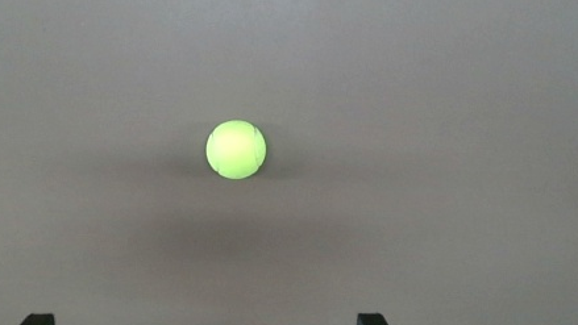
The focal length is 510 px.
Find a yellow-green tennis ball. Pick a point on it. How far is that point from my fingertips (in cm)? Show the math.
Where the fingertips would meet: pixel (207, 322), depth ≈ 16.4 cm
Yellow-green tennis ball: pixel (237, 149), depth ≈ 54.5 cm
Forward = object depth − fingertip depth = 54.5 − 16.4 = 38.1 cm
Right of the fingertips ≈ 0.8 cm
Down from the fingertips ≈ -4.1 cm
Distance = √(forward² + right² + down²) = √(38.1² + 0.8² + (-4.1)²) = 38.3 cm
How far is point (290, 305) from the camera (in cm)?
62.6
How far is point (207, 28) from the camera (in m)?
0.57
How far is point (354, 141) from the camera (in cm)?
58.6
